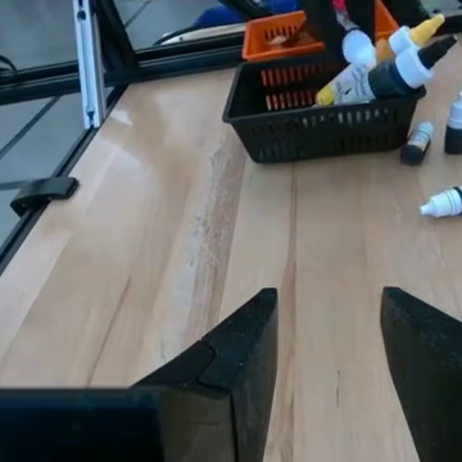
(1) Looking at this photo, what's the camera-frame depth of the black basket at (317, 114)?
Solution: 323 millimetres
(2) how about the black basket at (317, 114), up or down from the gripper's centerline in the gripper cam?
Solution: Up
